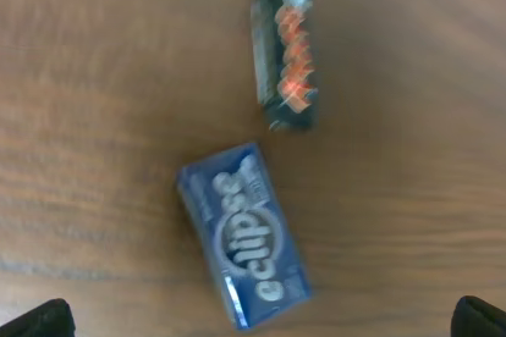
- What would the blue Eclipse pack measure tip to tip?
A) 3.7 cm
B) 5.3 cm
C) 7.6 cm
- C
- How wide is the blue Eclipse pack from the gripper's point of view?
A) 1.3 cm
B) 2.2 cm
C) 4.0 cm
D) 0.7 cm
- C
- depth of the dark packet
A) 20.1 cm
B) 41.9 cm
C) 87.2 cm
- A
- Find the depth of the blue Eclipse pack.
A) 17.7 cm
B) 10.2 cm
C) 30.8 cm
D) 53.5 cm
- A
